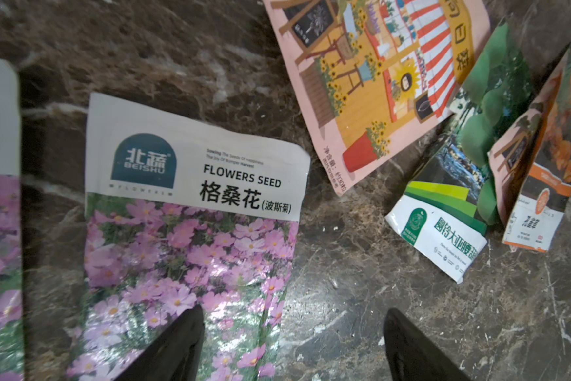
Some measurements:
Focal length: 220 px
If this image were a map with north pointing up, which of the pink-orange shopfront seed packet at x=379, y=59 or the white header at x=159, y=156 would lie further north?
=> The pink-orange shopfront seed packet.
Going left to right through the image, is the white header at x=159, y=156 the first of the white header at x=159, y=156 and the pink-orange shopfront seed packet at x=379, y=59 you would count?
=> Yes.
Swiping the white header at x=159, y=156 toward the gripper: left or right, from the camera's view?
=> Right.
